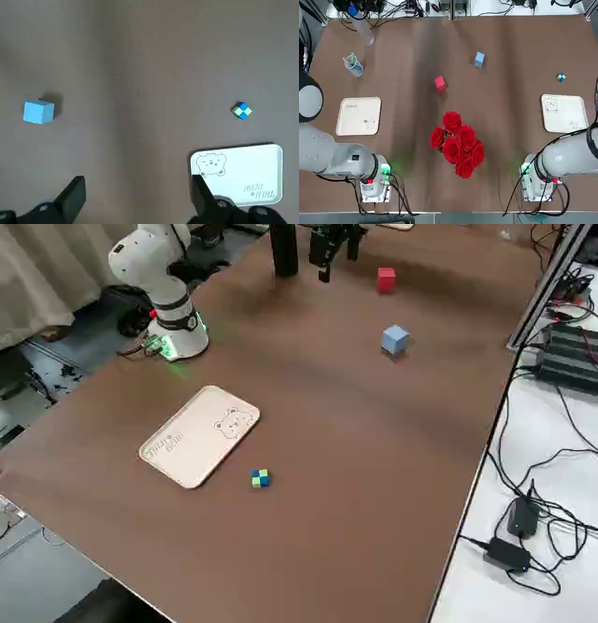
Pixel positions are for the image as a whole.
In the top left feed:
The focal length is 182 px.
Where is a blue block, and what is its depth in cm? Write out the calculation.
Pixel: (38, 112)
Endpoints: (37, 124), (40, 99)
Apparent span = sqrt((40 - 37)^2 + (124 - 99)^2) = 25 px
Real span ≈ 7.9 cm
Distance = focal length * real span / apparent span = 182 * 7.9 / 25 = 57.5 cm
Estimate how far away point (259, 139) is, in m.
0.602
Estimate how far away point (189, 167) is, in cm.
62.3
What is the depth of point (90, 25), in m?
0.552
